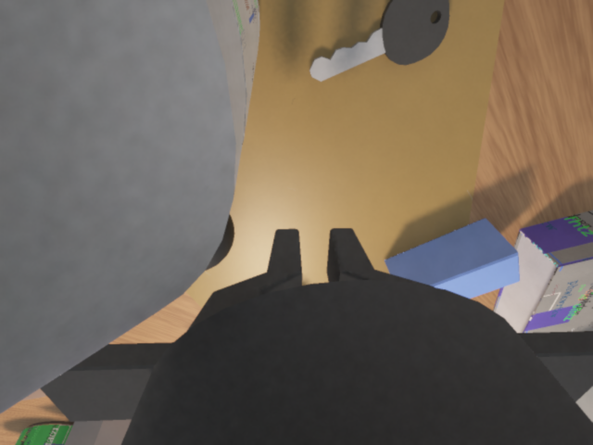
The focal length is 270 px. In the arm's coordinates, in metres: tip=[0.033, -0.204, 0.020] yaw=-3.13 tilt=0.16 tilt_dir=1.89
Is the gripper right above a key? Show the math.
Key: pixel (393, 37)
Where the gripper would land: (301, 182)
Gap right in the image ≈ 0.034 m
Gap up in the image ≈ 0.066 m
Image right, in the arm's axes = (cos(yaw), sin(yaw)) = (cos(-3.13), sin(-3.13)) = (-1.000, -0.012)
Image up, in the arm's axes = (-sin(yaw), cos(yaw)) = (0.012, -1.000)
Move = gap right × image right + gap up × image up = 0.034 × (-1.000, -0.012) + 0.066 × (0.012, -1.000) = (-0.033, -0.066) m
New position = tip + move = (0.033, -0.204) + (-0.033, -0.066) = (0.000, -0.270) m
Distance to move = √((-0.033)² + (-0.066)²) = 0.074 m
Lined up (within 0.02 m)? 0.074 ≥ 0.02, so no
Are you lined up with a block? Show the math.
Block: pixel (461, 260)
Where the gripper would land: (301, 182)
Gap right in the image ≈ 0.096 m
Gap up in the image ≈ -0.044 m
Image right, in the arm's axes = (cos(yaw), sin(yaw)) = (cos(-3.13), sin(-3.13)) = (-1.000, -0.012)
Image up, in the arm's axes = (-sin(yaw), cos(yaw)) = (0.012, -1.000)
Move = gap right × image right + gap up × image up = 0.096 × (-1.000, -0.012) + (-0.044) × (0.012, -1.000) = (-0.097, 0.043) m
New position = tip + move = (0.033, -0.204) + (-0.097, 0.043) = (-0.064, -0.161) m
Distance to move = √((-0.097)² + 0.043²) = 0.106 m
Lined up (within 0.02 m)? 0.106 ≥ 0.02, so no
